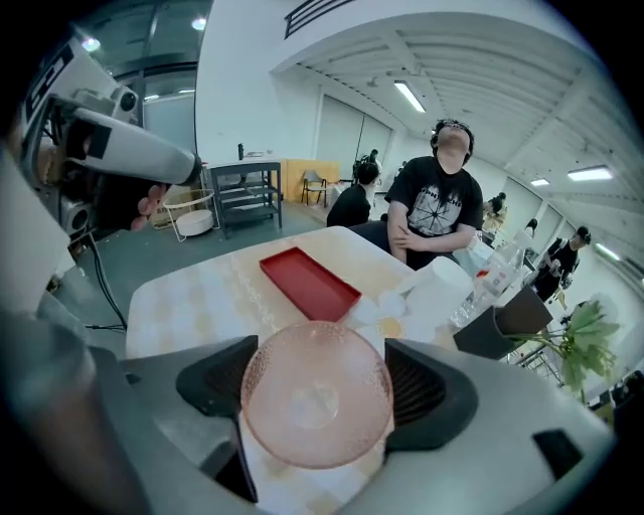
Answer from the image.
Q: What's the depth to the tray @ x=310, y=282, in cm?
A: 29.8 cm.
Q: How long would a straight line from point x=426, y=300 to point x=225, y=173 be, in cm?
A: 161.3 cm.
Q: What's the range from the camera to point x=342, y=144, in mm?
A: 3151 mm.
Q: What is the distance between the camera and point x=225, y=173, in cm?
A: 111.1 cm.
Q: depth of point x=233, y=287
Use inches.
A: 10.3 in.
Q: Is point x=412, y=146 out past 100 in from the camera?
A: Yes.
